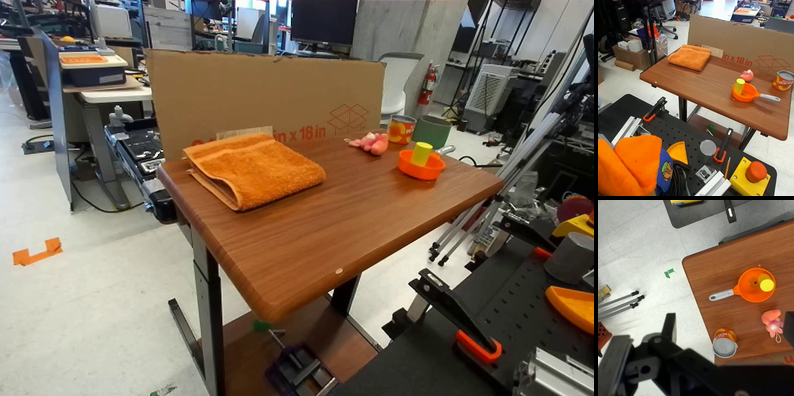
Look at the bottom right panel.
The physical width of the peach can near [725, 346] comes out to 6.7 centimetres.
Between the pink plush toy near [770, 319] and the yellow-green cylinder near [767, 285], the one that lies farther from the camera is the pink plush toy.
The peach can near [725, 346] lies at a distance from the yellow-green cylinder near [767, 285] of about 21.2 centimetres.
In this image, the depth of the peach can near [725, 346] is roughly 56.2 centimetres.
